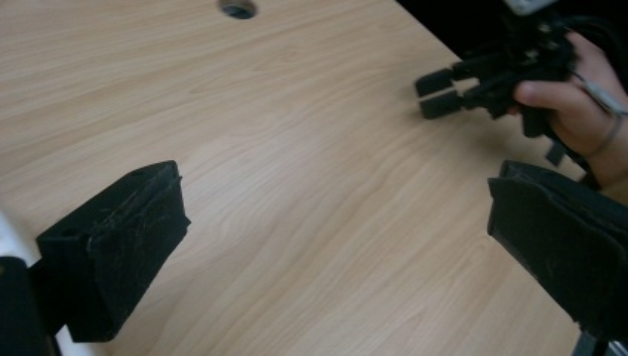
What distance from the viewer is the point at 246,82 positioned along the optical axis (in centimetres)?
34.8

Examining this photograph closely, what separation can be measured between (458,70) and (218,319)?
0.346 metres

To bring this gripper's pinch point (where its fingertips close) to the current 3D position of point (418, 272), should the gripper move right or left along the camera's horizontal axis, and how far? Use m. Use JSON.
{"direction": "right", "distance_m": 0.085}

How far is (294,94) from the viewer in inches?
14.17

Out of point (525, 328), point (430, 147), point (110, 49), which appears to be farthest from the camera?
point (430, 147)

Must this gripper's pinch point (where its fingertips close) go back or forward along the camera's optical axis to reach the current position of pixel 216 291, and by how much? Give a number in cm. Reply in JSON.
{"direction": "forward", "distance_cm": 12.4}

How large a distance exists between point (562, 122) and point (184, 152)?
1.202ft

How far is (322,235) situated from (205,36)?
26.2 centimetres

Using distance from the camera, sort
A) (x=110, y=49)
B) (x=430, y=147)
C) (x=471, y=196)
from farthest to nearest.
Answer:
(x=430, y=147), (x=471, y=196), (x=110, y=49)

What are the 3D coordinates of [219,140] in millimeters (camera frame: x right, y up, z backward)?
(-87, 35, -302)

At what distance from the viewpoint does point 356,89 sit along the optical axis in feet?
1.294

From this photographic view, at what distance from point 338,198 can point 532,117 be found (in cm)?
22.1

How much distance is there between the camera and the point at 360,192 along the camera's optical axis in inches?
12.48

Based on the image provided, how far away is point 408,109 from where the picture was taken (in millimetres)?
404

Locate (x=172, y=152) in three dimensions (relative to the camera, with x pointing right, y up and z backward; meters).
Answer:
(-0.124, 0.022, -0.283)

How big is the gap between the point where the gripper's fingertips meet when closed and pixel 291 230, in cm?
17.1

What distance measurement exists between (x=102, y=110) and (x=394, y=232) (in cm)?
28.8

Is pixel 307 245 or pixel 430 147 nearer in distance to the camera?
pixel 307 245

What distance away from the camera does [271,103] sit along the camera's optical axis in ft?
1.129

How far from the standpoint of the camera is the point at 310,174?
31.2 cm

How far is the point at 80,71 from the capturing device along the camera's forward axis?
0.970ft

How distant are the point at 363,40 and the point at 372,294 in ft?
1.128

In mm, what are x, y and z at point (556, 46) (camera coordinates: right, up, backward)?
(221, 119, -289)

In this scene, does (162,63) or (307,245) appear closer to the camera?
(307,245)

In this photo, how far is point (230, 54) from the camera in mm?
363

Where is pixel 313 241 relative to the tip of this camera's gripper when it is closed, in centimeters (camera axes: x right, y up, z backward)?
(-1.0, -4.8, -16.5)

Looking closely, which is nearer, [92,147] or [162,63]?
[92,147]
